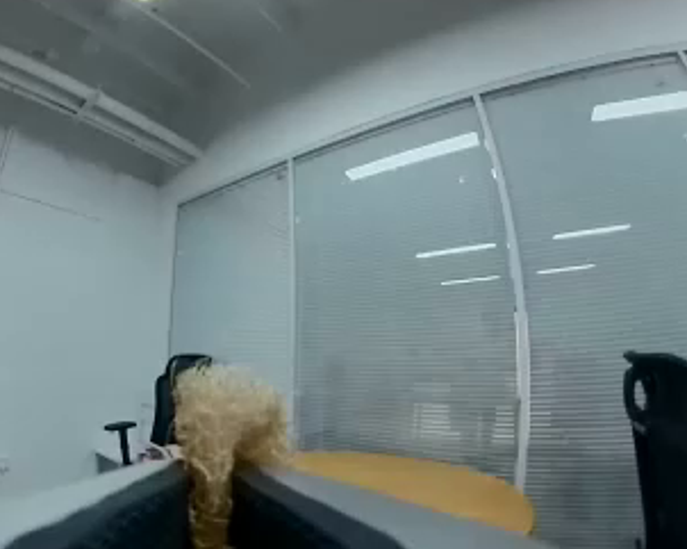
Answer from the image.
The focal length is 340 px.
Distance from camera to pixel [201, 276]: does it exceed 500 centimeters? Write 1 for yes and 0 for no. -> 0
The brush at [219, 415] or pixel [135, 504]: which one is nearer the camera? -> pixel [135, 504]
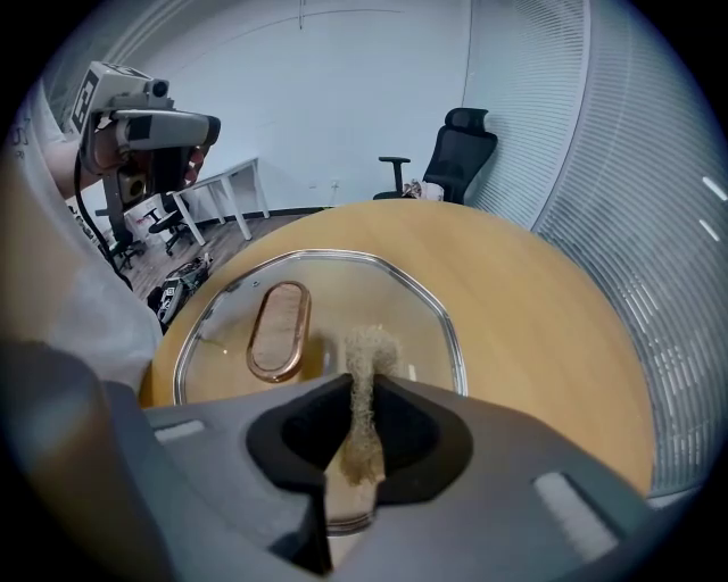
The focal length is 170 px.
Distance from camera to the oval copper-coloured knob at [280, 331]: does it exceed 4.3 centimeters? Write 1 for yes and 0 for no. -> 1
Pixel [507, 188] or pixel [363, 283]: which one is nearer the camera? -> pixel [363, 283]
